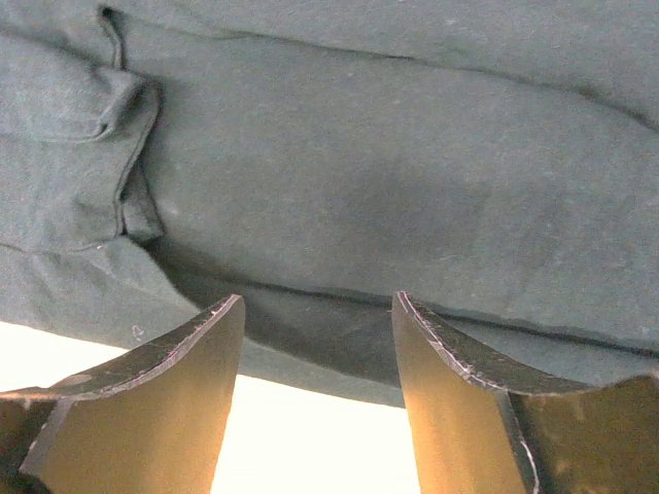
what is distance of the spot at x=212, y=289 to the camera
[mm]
212 mm
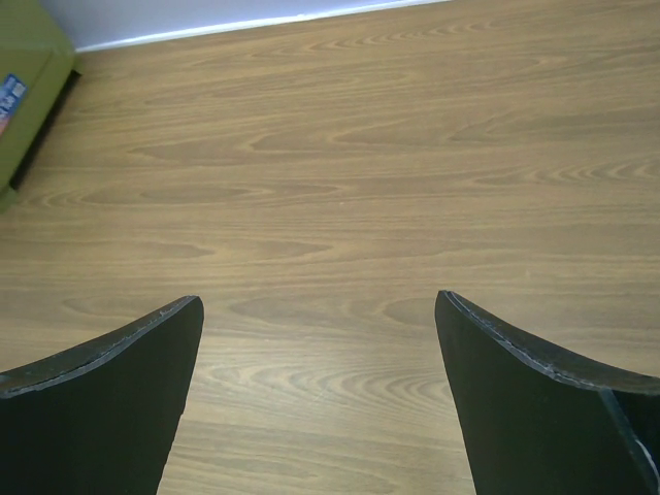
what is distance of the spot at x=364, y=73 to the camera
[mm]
526 mm
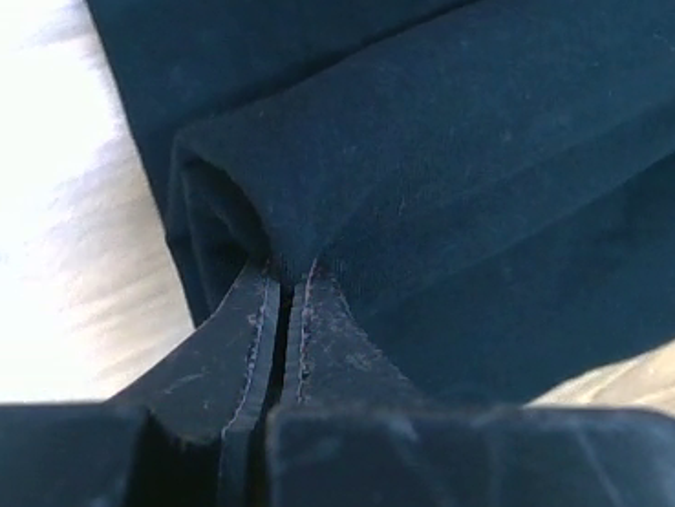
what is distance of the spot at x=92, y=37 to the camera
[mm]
209 mm
